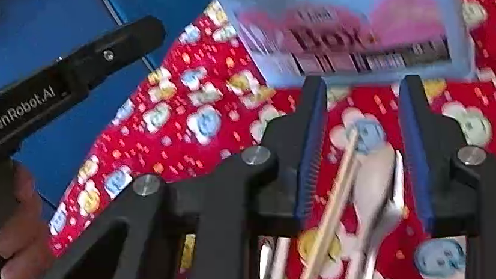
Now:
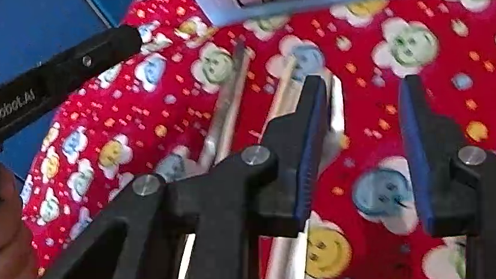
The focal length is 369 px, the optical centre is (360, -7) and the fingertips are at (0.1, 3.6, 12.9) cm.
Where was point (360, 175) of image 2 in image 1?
[420, 242]
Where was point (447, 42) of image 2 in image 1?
out of view
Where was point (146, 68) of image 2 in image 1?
[199, 121]
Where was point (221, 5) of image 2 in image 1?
[281, 70]
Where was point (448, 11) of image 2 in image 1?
out of view
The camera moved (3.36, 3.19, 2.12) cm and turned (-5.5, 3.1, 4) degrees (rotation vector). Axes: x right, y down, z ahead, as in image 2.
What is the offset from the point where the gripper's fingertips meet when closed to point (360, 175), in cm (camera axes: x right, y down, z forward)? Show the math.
In image 1: (420, 242)
Lens distortion: too large to triangulate
Depth by eye ≈ 16.7 cm
Right of the camera ≈ 0.0 cm
Down from the camera ≈ 9.0 cm
From the fingertips = (right, down, depth) - fingertips = (0.0, 9.0, 16.7) - (0.1, 3.6, 12.9) = (-0.1, 5.4, 3.8) cm
Between the fingers? no
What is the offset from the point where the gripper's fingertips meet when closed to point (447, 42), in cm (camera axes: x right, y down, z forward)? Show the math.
In image 1: out of view, so can't triangulate
Depth by eye ≈ 20.7 cm
Right of the camera = (x - centre x) × depth / focal length = (447 - 360) × 20.7 / 369 = 4.9 cm
Down from the camera = (y - centre y) × depth / focal length = (42 - (-7)) × 20.7 / 369 = 2.7 cm
From the fingertips = (right, down, depth) - fingertips = (4.9, 2.7, 20.7) - (0.1, 3.6, 12.9) = (4.8, -0.9, 7.8) cm
Between the fingers? no
